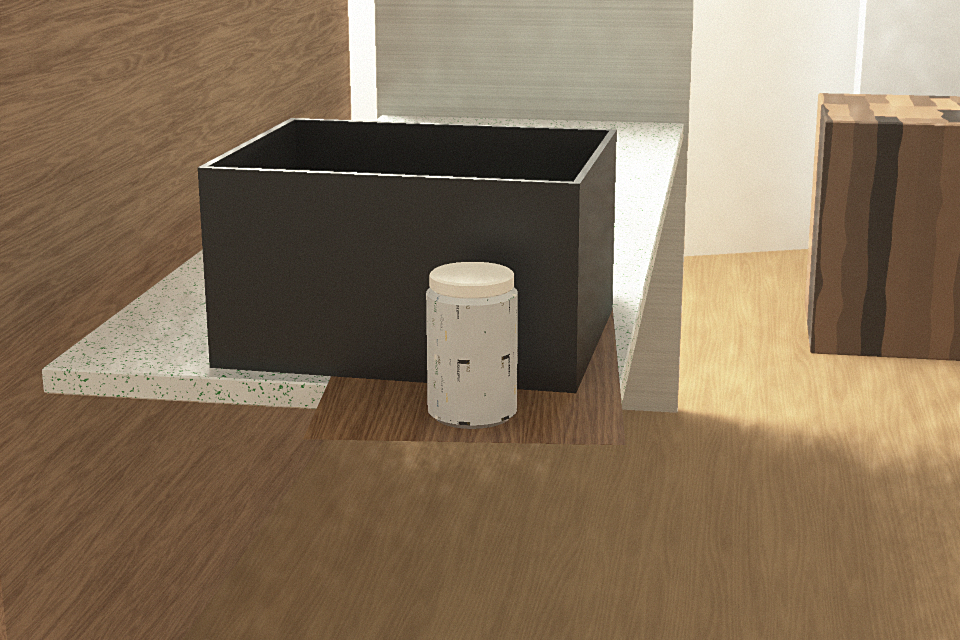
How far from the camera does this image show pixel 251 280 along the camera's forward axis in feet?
5.233

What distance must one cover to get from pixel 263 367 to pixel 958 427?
1.959 metres

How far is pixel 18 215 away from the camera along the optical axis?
1717 mm

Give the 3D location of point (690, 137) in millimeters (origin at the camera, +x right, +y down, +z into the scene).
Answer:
(603, -523, 4336)

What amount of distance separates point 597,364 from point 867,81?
9.131 feet

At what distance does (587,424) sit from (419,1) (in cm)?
176.6

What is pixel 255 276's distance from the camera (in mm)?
1593

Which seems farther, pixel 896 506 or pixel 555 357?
pixel 896 506

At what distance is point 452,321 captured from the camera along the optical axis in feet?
4.687

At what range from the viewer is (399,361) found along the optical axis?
62.49 inches

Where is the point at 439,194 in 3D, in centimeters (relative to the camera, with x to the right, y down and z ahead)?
(-4.1, -12.6, 152.4)

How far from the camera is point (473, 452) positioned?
3.021 m

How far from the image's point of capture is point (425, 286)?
5.106 feet

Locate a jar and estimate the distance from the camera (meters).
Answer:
(472, 344), 1.431 meters

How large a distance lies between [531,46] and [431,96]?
0.232m

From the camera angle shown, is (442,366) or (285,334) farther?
(285,334)

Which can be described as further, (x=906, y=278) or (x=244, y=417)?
(x=906, y=278)

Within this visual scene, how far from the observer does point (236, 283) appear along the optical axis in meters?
1.600
